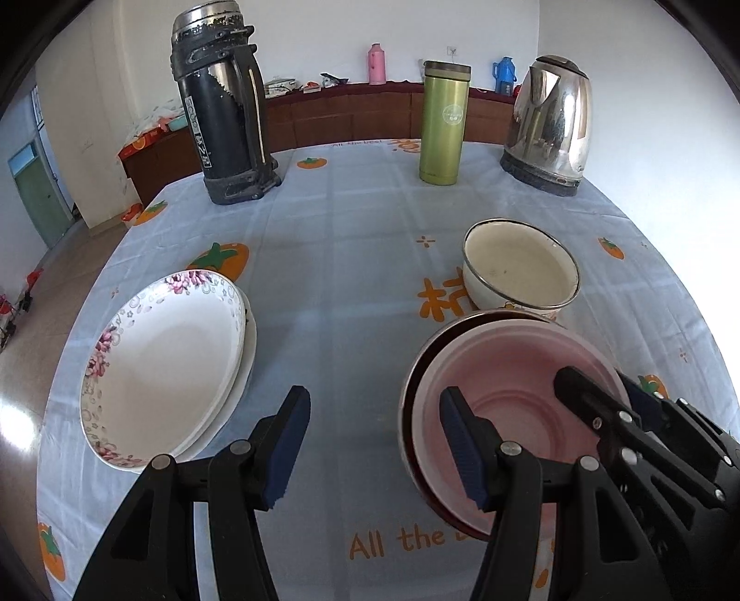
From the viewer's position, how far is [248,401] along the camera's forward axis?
0.19 meters

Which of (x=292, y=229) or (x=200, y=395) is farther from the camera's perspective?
(x=292, y=229)

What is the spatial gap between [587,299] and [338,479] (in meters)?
0.28

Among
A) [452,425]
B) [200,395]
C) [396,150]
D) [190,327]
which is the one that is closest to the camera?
[452,425]

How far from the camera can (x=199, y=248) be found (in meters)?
0.31

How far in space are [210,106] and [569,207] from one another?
1.814ft

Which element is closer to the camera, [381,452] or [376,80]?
[381,452]

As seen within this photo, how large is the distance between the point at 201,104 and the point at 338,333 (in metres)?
0.35

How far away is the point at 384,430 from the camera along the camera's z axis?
176 millimetres

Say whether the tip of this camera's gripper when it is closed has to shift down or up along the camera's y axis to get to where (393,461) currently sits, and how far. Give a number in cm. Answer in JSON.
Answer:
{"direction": "down", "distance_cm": 5.5}

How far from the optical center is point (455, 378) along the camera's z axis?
0.14m

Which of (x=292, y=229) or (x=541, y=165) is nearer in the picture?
(x=292, y=229)

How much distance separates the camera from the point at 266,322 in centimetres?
23.3

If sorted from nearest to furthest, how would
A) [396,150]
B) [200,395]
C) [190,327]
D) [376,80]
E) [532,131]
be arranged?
[200,395] < [190,327] < [532,131] < [396,150] < [376,80]

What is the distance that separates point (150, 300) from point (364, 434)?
0.741 ft

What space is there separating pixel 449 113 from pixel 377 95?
5.677 feet

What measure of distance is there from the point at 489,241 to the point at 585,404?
6.92 inches

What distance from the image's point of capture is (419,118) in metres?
1.63

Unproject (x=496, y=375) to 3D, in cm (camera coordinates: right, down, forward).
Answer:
(7.1, 3.3, 15.1)

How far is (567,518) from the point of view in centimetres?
4.7

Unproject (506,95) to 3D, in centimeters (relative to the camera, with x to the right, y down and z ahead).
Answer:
(107.0, -178.0, 155.9)

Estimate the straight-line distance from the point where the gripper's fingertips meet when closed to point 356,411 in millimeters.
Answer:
62

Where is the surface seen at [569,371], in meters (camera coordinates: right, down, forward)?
(0.100, 0.027, 0.118)

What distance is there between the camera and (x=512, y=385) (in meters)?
0.15

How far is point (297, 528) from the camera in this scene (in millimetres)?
136

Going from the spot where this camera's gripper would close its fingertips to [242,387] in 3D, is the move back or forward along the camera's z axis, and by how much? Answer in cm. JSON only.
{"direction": "forward", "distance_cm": 2.7}

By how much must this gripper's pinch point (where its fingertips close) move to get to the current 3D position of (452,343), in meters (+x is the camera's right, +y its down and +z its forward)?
(0.040, -0.022, 0.008)
